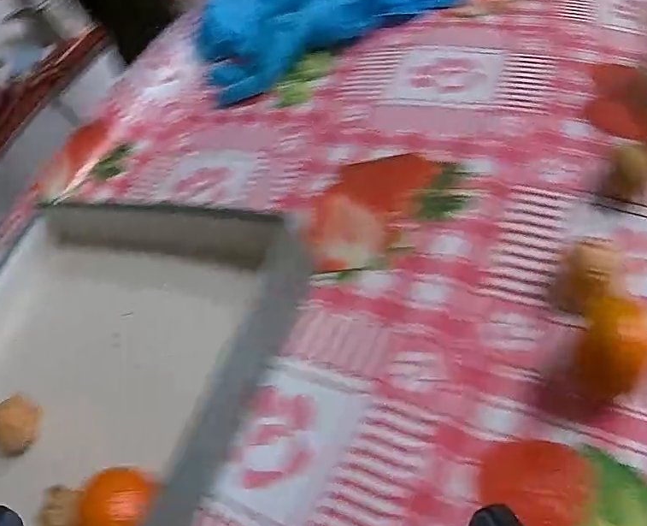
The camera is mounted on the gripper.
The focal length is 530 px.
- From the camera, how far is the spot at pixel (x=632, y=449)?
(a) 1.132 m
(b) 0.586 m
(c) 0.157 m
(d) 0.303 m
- (c)
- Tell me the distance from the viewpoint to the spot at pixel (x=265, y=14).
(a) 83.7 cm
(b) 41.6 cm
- (b)
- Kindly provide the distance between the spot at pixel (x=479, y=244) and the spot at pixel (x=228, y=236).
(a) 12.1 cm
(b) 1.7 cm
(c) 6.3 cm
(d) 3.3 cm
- (a)
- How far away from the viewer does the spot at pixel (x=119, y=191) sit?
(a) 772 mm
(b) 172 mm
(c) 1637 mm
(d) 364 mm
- (d)
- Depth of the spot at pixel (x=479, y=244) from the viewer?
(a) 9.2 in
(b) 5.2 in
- (a)
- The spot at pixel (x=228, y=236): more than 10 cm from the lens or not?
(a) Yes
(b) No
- (a)
